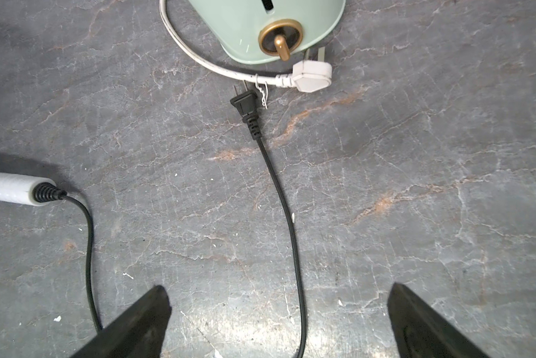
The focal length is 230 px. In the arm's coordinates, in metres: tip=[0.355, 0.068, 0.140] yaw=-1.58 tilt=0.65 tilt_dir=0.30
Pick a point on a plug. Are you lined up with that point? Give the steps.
Plug: at (312, 72)
Spot straight below the gripper: (312, 242)
Gap right in the image ~ 0.007 m
Gap up in the image ~ 0.146 m
Image right, in the arm's axes = (cos(yaw), sin(yaw)) = (cos(-1.58), sin(-1.58)) = (-0.009, -1.000)
Image up, in the arm's axes = (-sin(yaw), cos(yaw)) = (1.000, -0.009)
Move = gap right * image right + gap up * image up = 0.007 * (-0.009, -1.000) + 0.146 * (1.000, -0.009) = (0.146, -0.008) m
New position = tip + move = (0.355, 0.068) + (0.146, -0.008) = (0.501, 0.060) m
Length of the move = sqrt(0.146**2 + (-0.008)**2) = 0.146 m
Lined up (within 0.02 m)? 0.146 >= 0.02, so no
